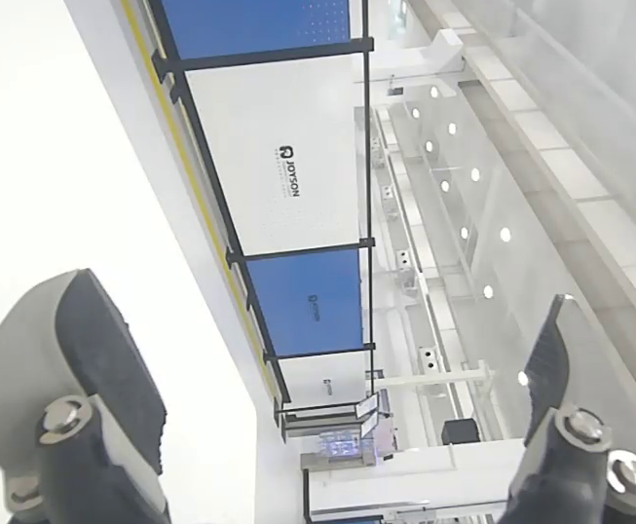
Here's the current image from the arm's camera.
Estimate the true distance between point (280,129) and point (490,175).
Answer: 4.01 m
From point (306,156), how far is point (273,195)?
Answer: 0.33 m
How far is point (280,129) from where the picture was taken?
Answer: 2.40 m
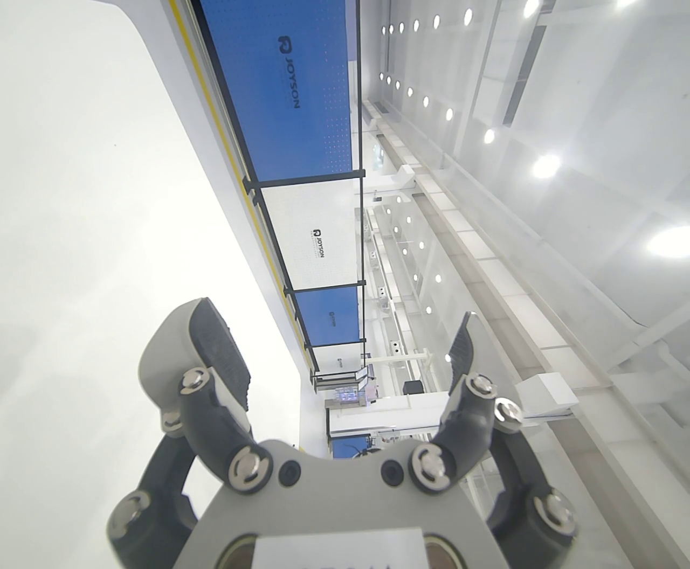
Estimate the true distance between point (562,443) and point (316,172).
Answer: 4.58 m
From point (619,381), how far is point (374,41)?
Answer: 8.58 m
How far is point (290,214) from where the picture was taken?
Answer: 2.33 m
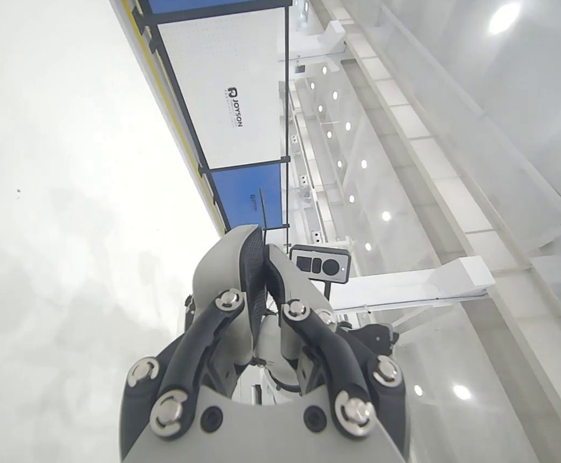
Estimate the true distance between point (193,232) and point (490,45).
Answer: 4.31 m
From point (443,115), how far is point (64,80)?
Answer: 4.84 m
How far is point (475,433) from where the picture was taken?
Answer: 3.14 m
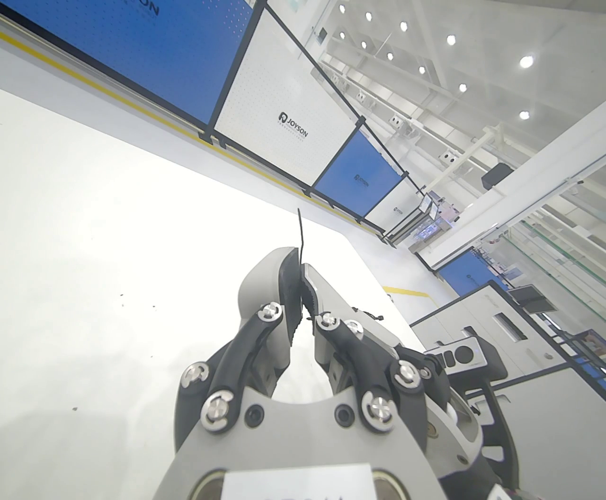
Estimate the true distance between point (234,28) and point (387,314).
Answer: 2.15 m
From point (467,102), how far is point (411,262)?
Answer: 3.24 m
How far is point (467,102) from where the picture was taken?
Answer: 3.90 m
